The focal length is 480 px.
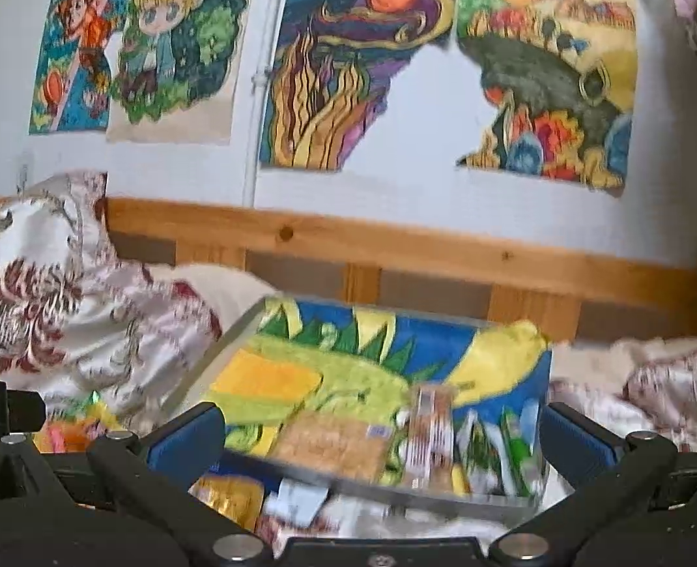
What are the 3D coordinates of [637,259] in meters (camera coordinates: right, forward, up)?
(0.394, 0.584, 0.035)

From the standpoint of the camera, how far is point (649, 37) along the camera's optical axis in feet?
1.710

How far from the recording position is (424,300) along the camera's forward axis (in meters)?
0.610

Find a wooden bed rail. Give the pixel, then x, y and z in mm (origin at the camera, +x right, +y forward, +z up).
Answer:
(416, 247), at (83, 594, 44)

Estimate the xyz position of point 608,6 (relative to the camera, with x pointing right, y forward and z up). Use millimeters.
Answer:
(356, 530, 391)

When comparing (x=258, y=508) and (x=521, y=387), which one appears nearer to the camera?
(x=258, y=508)

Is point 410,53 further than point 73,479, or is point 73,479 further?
point 410,53

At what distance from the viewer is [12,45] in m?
0.799

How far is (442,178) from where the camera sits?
63.9 cm

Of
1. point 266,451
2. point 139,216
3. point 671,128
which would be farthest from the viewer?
point 139,216

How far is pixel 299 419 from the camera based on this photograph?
1.434 feet

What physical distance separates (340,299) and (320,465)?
0.921 feet

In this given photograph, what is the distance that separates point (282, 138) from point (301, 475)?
0.480 m

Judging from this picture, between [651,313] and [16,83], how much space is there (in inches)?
48.43

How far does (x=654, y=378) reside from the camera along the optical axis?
384 millimetres

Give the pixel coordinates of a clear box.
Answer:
(377,401)

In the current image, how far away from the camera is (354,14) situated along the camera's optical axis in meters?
0.623

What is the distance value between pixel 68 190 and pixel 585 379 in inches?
27.72

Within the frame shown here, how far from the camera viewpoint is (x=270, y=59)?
663 millimetres
